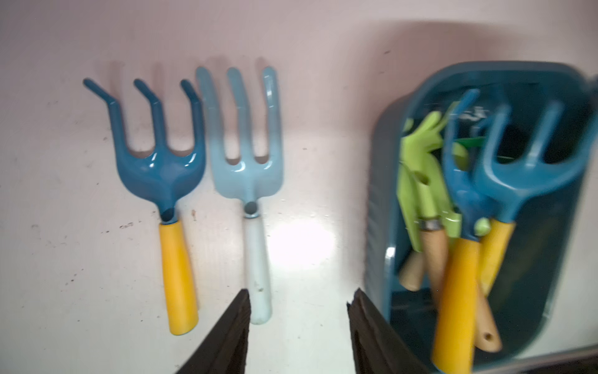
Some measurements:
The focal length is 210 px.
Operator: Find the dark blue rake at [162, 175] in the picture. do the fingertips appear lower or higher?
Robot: The fingertips are lower in the picture.
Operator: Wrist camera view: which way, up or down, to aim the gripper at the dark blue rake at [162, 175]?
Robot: I'd say up.
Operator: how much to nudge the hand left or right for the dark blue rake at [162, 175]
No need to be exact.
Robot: It's 12 cm left.
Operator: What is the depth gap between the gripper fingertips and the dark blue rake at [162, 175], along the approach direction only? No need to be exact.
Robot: 10 cm ahead.
